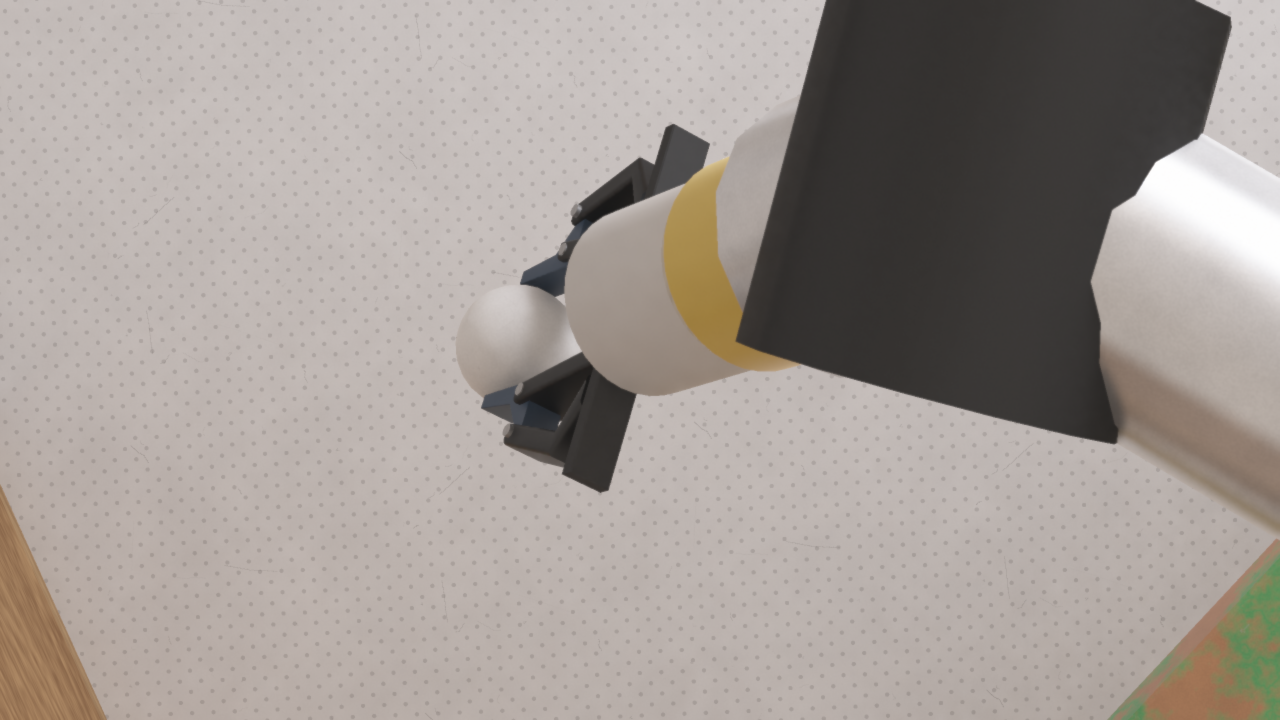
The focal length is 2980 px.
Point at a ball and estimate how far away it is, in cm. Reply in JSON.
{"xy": [512, 337], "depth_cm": 100.7}
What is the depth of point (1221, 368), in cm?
76.9
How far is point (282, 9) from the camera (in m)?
1.92
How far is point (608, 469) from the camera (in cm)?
94.4
